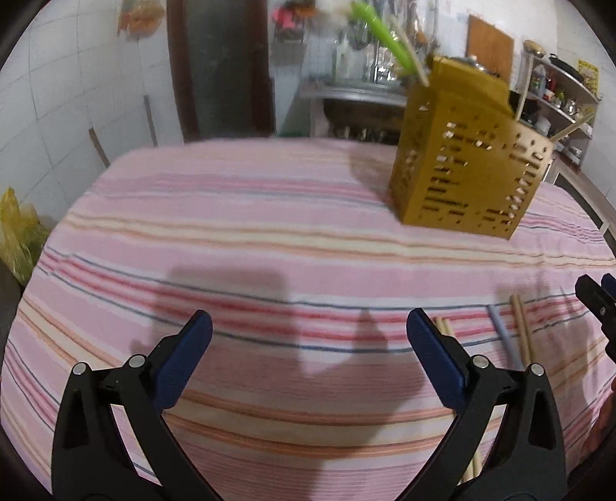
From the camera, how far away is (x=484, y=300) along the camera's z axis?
151mm

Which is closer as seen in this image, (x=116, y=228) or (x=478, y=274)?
(x=478, y=274)

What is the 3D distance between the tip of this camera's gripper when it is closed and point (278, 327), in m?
0.03

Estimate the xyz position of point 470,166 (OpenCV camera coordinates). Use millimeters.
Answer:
(139, -67, 161)

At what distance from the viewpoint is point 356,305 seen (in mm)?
153

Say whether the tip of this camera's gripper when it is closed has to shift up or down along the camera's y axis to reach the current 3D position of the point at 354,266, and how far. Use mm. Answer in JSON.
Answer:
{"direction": "up", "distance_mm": 19}

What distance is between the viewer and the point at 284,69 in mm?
1081

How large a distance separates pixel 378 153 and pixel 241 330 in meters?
0.29

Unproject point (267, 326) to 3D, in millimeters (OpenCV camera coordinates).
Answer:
(-25, 50, 141)

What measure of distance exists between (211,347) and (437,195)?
214mm

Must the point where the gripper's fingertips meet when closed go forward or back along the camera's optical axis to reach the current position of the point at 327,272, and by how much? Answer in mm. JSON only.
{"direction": "forward", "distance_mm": 41}

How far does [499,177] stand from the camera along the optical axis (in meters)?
0.16

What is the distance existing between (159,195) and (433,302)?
0.29 meters

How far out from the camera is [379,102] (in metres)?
0.74

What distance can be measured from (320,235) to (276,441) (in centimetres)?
15.5

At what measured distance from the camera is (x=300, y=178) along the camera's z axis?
0.26 m

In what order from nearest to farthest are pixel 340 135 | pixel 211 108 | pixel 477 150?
pixel 477 150
pixel 340 135
pixel 211 108

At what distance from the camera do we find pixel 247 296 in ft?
0.51

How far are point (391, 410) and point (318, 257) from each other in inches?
4.73

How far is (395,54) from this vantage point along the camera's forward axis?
143 mm

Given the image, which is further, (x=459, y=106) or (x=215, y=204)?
(x=215, y=204)

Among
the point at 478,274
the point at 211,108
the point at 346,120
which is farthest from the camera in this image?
the point at 211,108

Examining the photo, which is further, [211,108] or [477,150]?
[211,108]

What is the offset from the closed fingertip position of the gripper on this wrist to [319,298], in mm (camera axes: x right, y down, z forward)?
(8, 1, 26)

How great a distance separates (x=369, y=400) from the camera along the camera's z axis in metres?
0.11

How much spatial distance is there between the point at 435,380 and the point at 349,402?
5.6 cm

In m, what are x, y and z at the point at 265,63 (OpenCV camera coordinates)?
(-0.245, -1.044, 1.057)
